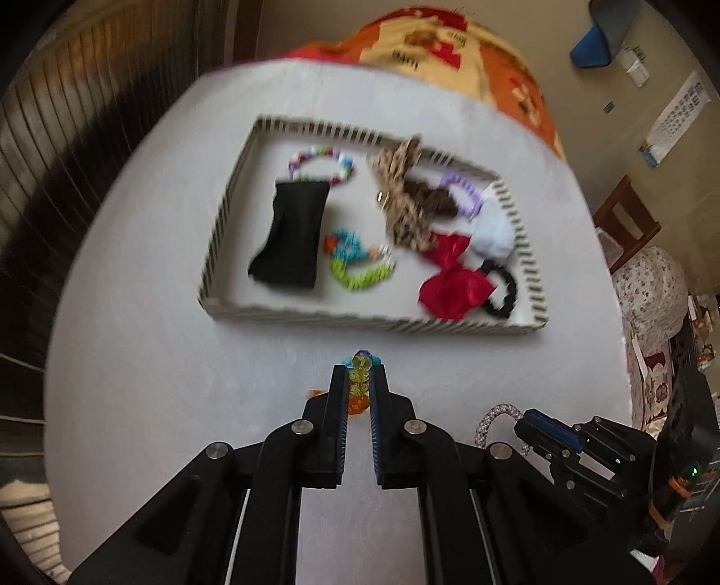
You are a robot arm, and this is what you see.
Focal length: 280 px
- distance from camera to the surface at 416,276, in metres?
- 0.265 m
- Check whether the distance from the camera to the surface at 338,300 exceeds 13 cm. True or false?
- true
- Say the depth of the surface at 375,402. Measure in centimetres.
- 9.3 cm
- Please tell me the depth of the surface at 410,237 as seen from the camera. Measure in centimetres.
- 25.9 cm
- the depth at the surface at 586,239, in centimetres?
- 43.8 cm
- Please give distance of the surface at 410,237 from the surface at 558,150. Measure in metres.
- 0.565 m
